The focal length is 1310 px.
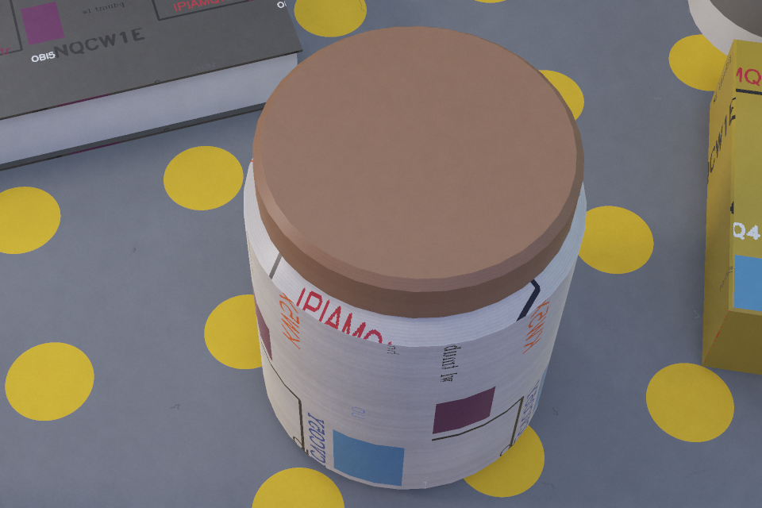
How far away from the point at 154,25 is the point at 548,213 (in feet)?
0.609

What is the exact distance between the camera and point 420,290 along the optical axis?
275mm

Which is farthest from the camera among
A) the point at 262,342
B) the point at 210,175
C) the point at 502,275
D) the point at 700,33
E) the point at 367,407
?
the point at 700,33

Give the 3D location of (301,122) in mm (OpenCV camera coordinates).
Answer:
(-18, -30, 296)

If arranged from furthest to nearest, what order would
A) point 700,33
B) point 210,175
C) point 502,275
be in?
point 700,33
point 210,175
point 502,275

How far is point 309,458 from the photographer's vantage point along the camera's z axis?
36.7 cm

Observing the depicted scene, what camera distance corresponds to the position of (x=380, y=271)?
0.275 meters

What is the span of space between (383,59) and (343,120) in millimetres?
20

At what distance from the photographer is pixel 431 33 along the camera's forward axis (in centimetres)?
31.1

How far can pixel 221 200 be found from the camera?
1.357ft

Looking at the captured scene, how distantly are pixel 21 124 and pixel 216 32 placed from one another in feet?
0.220

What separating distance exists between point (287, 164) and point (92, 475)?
124mm

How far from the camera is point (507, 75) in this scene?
0.999 ft

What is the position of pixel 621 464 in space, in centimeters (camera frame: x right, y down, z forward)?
(6.8, 5.9, 36.7)

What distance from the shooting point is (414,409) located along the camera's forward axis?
0.315 m

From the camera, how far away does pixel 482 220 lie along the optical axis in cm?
28.2

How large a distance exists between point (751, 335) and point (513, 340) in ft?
0.323

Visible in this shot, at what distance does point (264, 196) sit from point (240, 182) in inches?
5.24

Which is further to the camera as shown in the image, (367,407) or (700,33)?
(700,33)

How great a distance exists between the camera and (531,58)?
1.470 feet

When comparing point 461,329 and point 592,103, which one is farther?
point 592,103

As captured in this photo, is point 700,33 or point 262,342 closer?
point 262,342

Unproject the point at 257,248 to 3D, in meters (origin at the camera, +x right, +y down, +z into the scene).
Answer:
(-0.028, -0.001, 0.300)
